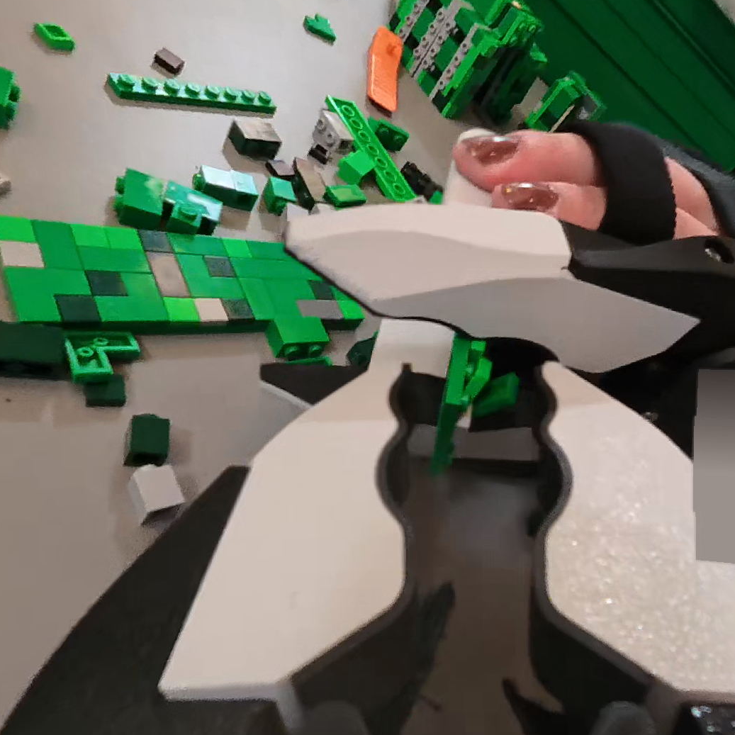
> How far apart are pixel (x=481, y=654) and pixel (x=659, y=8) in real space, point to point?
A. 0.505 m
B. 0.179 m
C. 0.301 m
A
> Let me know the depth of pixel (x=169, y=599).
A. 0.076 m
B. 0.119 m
A
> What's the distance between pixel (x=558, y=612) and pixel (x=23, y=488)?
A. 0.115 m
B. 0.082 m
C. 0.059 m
A
